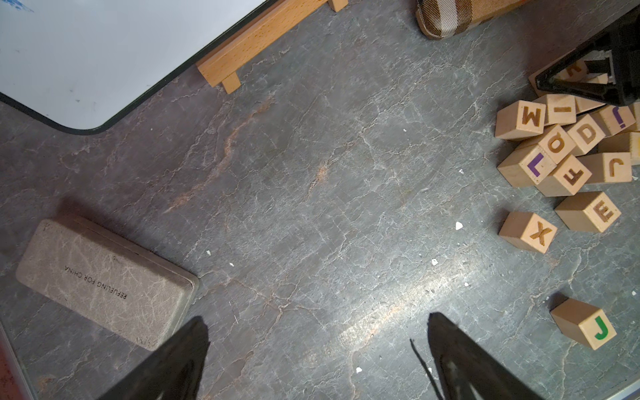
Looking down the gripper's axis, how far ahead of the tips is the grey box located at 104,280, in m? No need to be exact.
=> Around 0.10 m forward.
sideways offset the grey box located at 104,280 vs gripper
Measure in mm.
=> 212 mm left, approximately.
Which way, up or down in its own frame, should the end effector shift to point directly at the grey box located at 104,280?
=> Go down.
